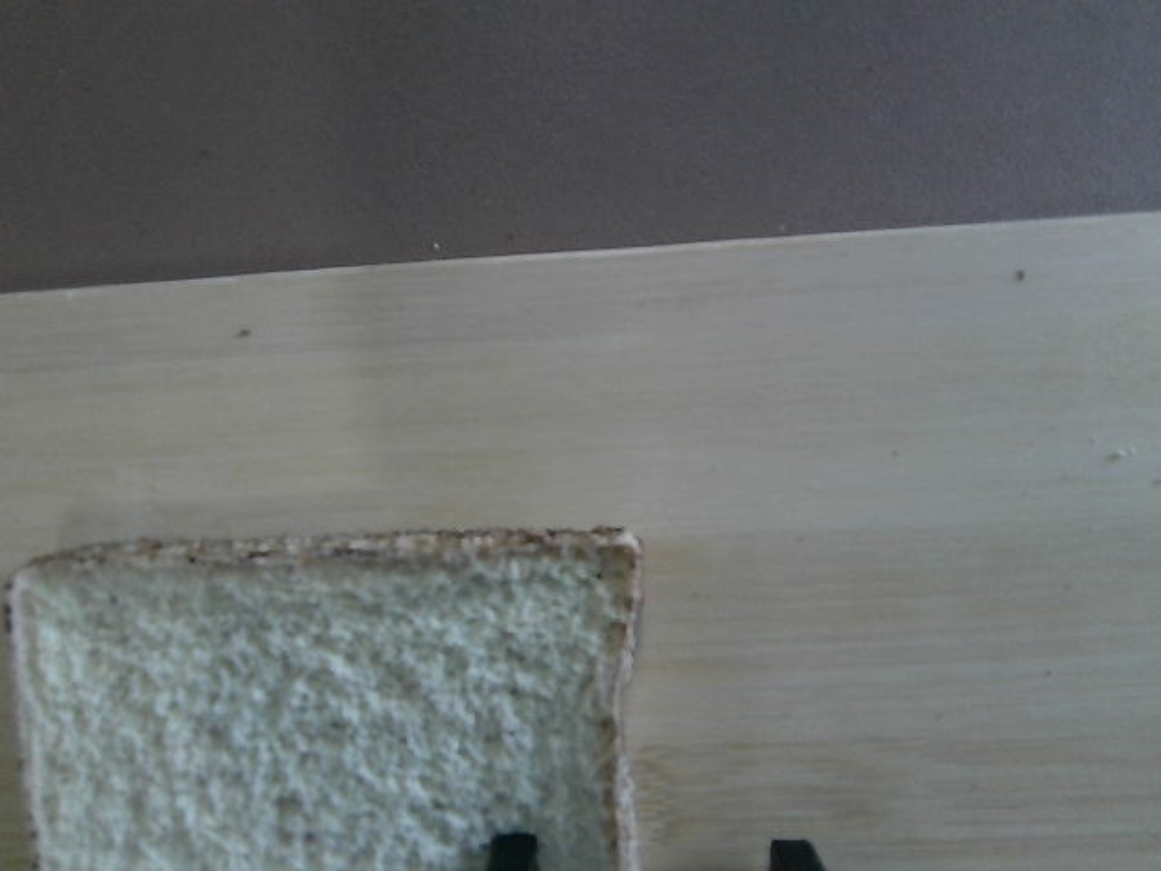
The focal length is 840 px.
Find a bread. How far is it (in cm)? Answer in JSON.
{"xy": [329, 703], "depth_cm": 15.0}
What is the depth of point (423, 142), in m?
0.170
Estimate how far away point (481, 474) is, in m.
0.153
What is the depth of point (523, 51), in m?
0.169
